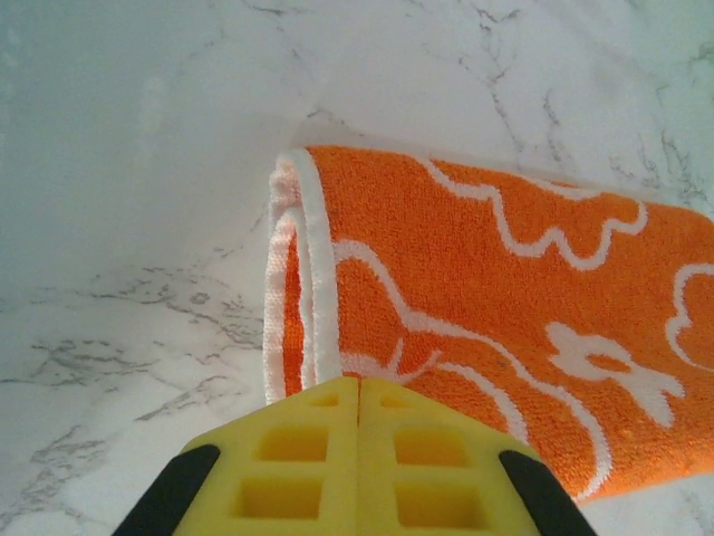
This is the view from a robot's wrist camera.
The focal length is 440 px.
Camera distance of the spot at pixel 287,401? Give it in mm. 80 mm
Guess how far the spot at pixel 322,127 is from the lens. Give it in mm. 166 mm
At what distance from the camera does the spot at pixel 229,180 appear? Give it in mm. 150 mm
How far is the spot at pixel 268,106 from where the picture was taken? Give it in mm. 157 mm
So how far away from us is the spot at pixel 397,259 in this picture? Give it in mm. 143 mm
Checking: how far is the spot at pixel 369,220 from my camera right now? Give it in mm. 141 mm
Estimate the real-world distance between the spot at pixel 369,220 and the spot at pixel 229,180. Give it in mm. 51 mm
How far is the spot at pixel 345,107 from me, looking through this camera? Give it in mm. 171 mm
